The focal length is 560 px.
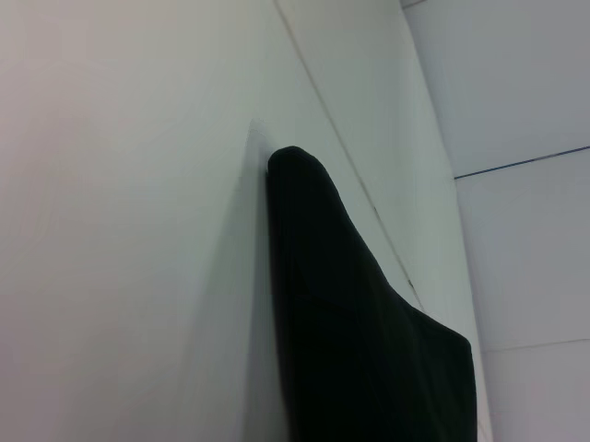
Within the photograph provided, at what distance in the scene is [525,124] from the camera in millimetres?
983

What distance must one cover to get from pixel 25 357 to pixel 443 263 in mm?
636

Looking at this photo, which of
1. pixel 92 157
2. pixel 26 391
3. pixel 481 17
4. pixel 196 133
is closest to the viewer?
pixel 26 391

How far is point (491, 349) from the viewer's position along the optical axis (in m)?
0.864

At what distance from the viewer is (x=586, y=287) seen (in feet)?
2.806

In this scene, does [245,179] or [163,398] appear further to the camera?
[245,179]

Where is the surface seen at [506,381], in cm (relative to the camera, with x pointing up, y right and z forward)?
(-23.1, 31.8, 82.8)

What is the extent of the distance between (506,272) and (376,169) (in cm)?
55.3

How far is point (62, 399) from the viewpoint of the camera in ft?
0.408

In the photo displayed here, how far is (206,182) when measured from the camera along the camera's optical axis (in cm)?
20.4

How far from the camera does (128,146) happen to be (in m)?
0.166

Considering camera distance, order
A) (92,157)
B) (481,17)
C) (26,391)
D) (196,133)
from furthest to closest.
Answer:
(481,17), (196,133), (92,157), (26,391)

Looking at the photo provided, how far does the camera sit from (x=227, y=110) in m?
0.233

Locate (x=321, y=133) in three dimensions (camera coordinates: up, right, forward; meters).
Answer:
(0.056, 0.020, 0.347)

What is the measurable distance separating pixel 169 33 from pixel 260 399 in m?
0.136

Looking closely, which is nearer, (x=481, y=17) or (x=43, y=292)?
(x=43, y=292)

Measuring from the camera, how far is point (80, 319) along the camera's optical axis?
134 millimetres

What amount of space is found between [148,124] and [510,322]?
0.818m

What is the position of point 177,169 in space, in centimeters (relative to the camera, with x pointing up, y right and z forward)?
(1.8, -3.7, 18.8)

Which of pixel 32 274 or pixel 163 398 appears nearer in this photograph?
pixel 32 274

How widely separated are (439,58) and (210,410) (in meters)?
0.852

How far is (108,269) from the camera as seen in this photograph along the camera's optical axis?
14.6 cm

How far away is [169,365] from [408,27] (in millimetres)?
832
